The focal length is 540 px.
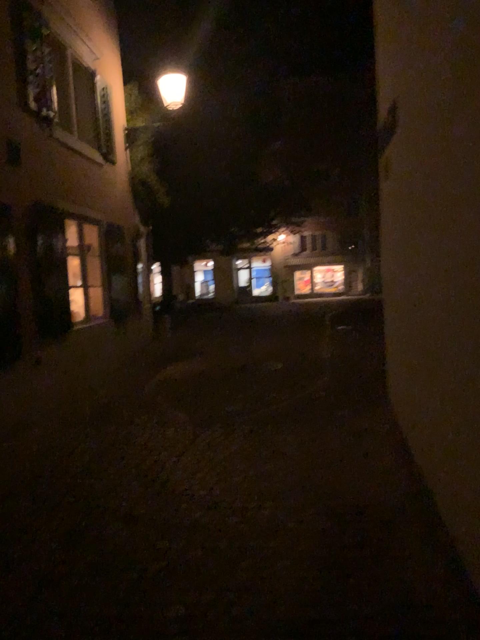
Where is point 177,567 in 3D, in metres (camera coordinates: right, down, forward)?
(-0.31, 1.30, 2.74)

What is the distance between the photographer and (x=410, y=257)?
3.57m

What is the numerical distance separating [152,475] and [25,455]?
1.23 m

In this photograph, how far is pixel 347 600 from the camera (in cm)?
237

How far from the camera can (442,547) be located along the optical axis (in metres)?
2.70

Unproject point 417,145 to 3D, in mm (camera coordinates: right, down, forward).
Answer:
(1048, -986, 3141)

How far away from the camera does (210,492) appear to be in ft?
11.8

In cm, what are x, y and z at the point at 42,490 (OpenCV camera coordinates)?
(-138, 125, 377)

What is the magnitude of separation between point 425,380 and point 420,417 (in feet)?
0.99

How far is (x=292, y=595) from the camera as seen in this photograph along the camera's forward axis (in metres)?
2.44

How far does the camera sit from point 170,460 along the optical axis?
4.25m

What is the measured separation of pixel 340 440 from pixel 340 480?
2.62ft

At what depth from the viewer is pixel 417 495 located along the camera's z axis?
3.25 metres

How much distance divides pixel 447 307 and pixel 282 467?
6.38 feet

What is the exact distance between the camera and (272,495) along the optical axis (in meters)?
3.46

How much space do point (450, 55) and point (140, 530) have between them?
2.94 meters

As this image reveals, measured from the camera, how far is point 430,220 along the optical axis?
2875 mm
